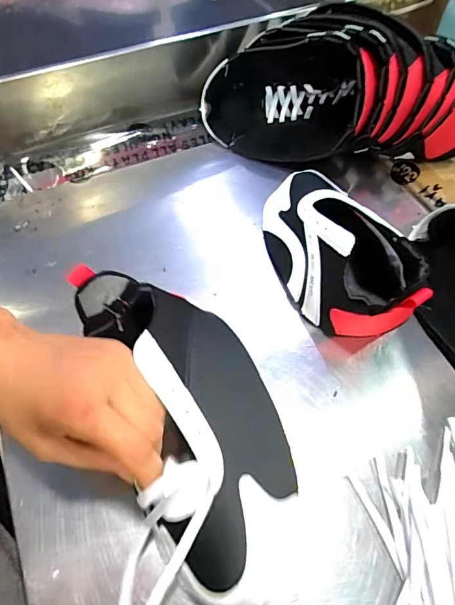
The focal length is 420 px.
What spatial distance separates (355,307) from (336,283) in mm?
26

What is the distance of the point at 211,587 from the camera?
24.3 centimetres

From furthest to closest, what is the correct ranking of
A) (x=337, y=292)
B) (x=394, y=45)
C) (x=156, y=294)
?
1. (x=394, y=45)
2. (x=337, y=292)
3. (x=156, y=294)

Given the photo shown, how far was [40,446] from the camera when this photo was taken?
9.72 inches

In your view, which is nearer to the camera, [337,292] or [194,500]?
[194,500]

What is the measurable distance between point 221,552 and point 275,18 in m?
0.557

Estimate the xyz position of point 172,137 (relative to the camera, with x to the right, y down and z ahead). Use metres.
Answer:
(-0.073, -0.218, 0.541)

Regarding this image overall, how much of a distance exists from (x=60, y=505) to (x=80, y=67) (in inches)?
16.83

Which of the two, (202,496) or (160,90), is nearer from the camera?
(202,496)

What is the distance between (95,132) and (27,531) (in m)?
0.445

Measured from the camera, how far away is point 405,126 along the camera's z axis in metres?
0.467

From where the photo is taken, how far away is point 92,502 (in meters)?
0.315

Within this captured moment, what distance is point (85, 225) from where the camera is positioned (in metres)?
0.471

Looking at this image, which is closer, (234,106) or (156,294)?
(156,294)

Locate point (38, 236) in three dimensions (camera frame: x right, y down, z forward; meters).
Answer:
(-0.209, -0.073, 0.454)

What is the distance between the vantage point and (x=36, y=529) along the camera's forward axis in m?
0.303

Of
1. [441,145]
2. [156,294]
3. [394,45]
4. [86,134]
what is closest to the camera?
[156,294]

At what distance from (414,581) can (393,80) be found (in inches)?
17.42

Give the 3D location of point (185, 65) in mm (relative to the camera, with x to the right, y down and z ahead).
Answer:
(-54, -302, 519)

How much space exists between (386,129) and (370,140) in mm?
20

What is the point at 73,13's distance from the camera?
1.412m

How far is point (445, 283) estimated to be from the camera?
0.411 metres

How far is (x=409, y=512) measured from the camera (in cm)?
30.8
